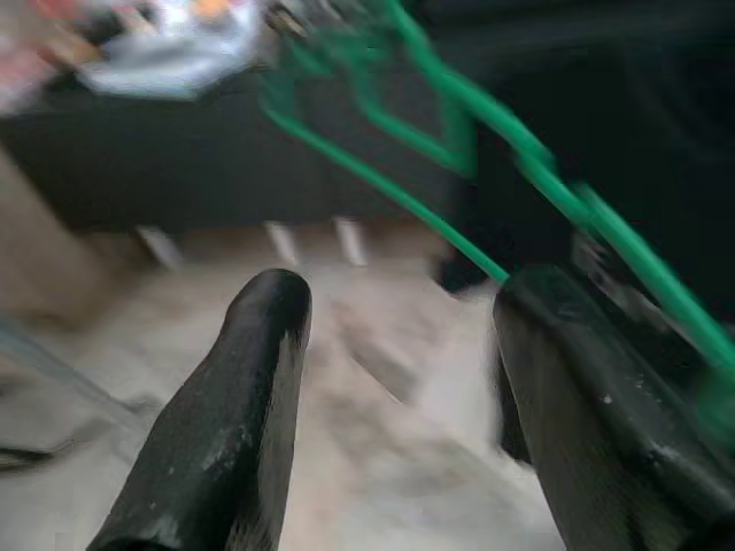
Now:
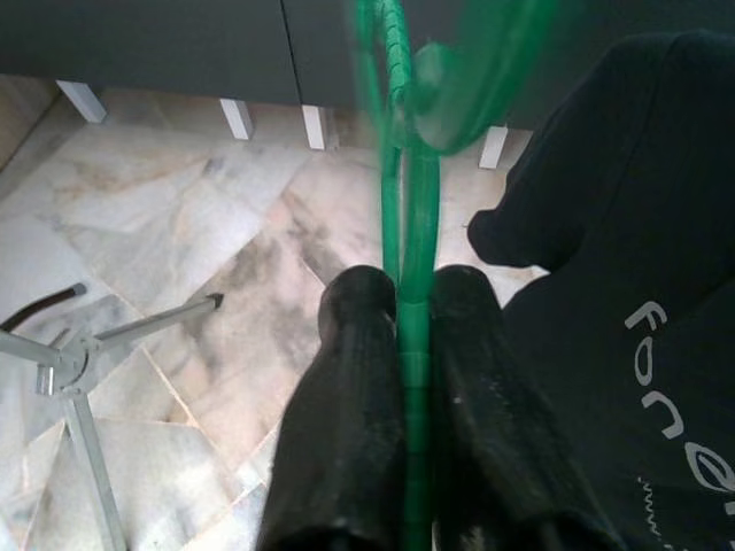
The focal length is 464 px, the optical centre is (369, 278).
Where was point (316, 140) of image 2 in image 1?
[357, 257]
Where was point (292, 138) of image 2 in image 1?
[336, 261]
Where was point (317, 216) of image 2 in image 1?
[362, 319]
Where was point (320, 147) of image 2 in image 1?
[361, 263]
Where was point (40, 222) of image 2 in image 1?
[123, 349]
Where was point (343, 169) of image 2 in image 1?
[384, 278]
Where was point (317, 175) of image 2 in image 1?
[361, 286]
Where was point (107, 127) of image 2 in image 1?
[182, 270]
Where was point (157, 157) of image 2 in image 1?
[223, 288]
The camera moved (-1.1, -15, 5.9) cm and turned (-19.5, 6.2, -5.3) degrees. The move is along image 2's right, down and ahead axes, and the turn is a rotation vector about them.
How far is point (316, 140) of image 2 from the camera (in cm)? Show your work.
Match in image 1: (357, 257)
Lens distortion: small
Without the rotation = (357, 257) rotated by (19.5, -6.2, 5.3) degrees = (313, 85)
Shift in y = 85 - 140 = -55 px
Pixels from centre = 85 - 278 = -193 px
Depth = (focal length · move down - pixels from centre · move ahead) / shift = (464 · (-15) - (-193) · 5.9) / (-55) = (-6960 - (-1138.7)) / (-55) = -5821.3 / (-55) = 105.8 cm
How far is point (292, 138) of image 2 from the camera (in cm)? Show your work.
Match in image 1: (336, 261)
Lens distortion: small
Without the rotation = (336, 261) rotated by (19.5, -6.2, 5.3) degrees = (290, 87)
Shift in y = 87 - 138 = -51 px
Pixels from centre = 87 - 278 = -191 px
Depth = (focal length · move down - pixels from centre · move ahead) / shift = (464 · (-15) - (-191) · 5.9) / (-51) = (-6960 - (-1126.9)) / (-51) = -5833.1 / (-51) = 114.4 cm
